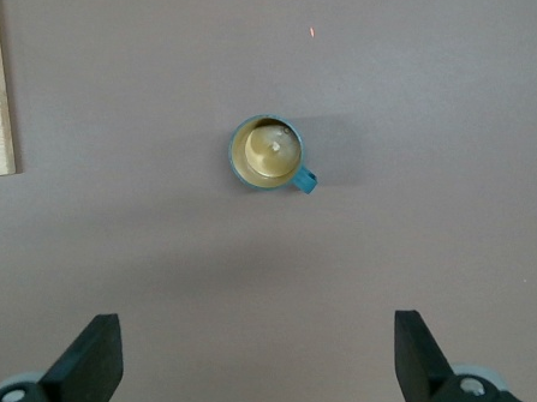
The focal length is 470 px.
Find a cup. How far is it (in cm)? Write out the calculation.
Position in the image: (266, 153)
Opposite edges: (228, 150), (303, 154)
Apparent span = sqrt((303 - 228)^2 + (154 - 150)^2) = 75 px
Actual span ≈ 9.3 cm
Distance from the camera = focal length * actual span / apparent span = 470 * 9.3 / 75 = 58.3 cm
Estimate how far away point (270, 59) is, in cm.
59.4
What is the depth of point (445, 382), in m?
0.11
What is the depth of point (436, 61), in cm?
58.1
